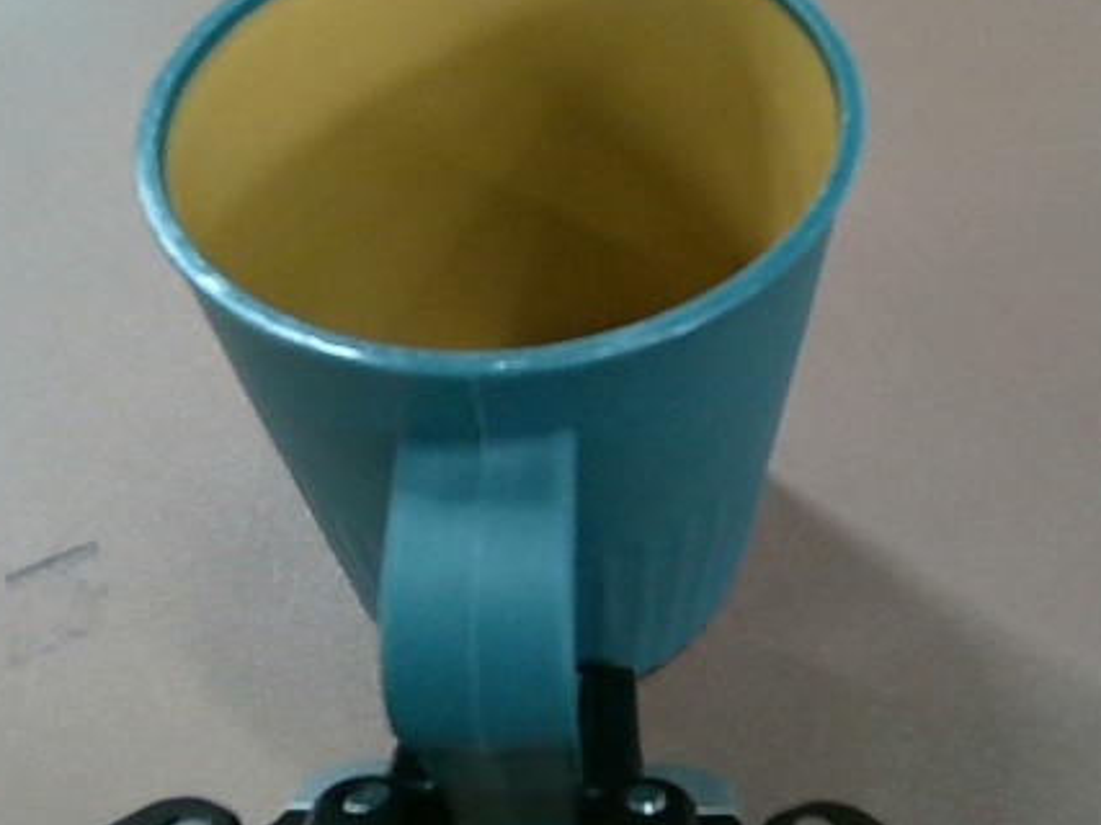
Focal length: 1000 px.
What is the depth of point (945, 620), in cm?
16.8
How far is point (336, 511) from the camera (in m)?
0.12
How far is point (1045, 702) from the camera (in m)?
0.16
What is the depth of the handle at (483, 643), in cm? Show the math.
Real size ~ 1.7 cm
Edge pixels: (383, 645), (576, 642)
Size in pixels = sqrt((576 - 383)**2 + (645 - 642)**2) = 193 px
Distance = focal length * real size / size in pixels = 1000 * 1.7 / 193 = 8.8 cm
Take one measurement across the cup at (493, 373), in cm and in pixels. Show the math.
Real size ~ 6.8 cm
Edge pixels: (292, 471), (835, 209)
Size in pixels = sqrt((835 - 292)**2 + (471 - 209)**2) = 603 px
